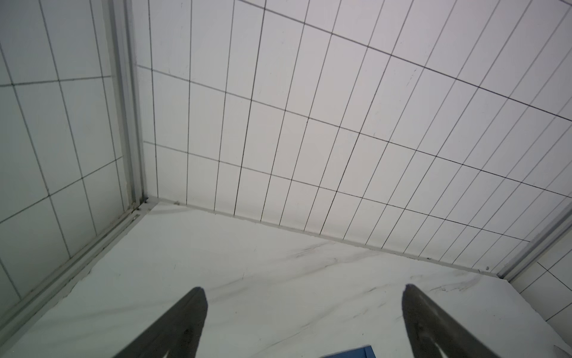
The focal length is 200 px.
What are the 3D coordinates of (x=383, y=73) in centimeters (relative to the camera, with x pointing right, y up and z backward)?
(18.1, 20.4, -41.0)

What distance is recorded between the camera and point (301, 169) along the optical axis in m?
0.510

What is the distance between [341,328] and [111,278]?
0.423 metres

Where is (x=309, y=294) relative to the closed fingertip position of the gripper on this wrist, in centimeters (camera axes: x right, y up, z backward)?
(3.0, -17.4, -32.5)

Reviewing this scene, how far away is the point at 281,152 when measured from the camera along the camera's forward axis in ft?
1.598

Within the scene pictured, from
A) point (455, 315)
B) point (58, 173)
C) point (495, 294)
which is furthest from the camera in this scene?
point (495, 294)

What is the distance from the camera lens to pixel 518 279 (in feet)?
2.184

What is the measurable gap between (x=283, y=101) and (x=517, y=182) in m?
0.643

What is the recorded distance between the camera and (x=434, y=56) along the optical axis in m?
0.396

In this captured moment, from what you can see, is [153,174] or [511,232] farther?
[511,232]

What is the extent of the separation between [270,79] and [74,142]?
378 mm

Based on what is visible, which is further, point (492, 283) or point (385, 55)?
point (492, 283)

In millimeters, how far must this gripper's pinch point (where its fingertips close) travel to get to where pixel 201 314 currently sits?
43

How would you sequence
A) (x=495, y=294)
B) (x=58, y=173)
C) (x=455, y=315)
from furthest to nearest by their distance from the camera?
(x=495, y=294) → (x=455, y=315) → (x=58, y=173)

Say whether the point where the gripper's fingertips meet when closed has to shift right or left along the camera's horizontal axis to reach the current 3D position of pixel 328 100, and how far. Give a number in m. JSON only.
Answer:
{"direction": "right", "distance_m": 0.073}

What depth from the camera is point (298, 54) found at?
392 millimetres

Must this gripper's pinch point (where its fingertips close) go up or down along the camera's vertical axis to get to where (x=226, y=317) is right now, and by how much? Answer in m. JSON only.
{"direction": "down", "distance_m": 0.171}

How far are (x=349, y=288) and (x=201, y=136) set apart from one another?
18.68 inches

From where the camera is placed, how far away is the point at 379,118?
0.452 meters

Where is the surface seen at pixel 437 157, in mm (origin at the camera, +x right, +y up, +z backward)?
(356, 53, -504)

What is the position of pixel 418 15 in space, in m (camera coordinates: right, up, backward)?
(0.226, 0.282, -0.367)

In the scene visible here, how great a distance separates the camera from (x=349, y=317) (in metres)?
0.402

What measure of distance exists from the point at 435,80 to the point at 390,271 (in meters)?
0.444

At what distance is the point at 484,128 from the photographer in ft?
1.536

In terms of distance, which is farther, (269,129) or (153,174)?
(153,174)

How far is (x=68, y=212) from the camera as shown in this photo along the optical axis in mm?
377

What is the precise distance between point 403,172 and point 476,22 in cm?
30.3
